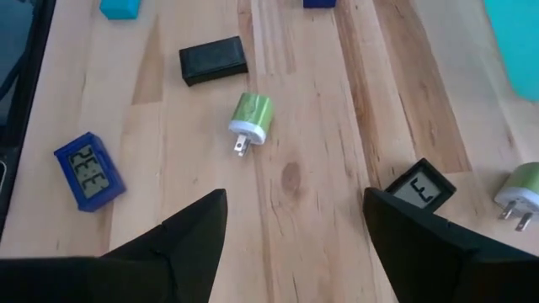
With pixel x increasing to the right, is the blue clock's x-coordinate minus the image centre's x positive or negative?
negative

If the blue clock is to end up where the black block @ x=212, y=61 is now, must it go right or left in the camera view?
right

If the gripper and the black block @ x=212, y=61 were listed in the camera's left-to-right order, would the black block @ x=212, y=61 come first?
yes

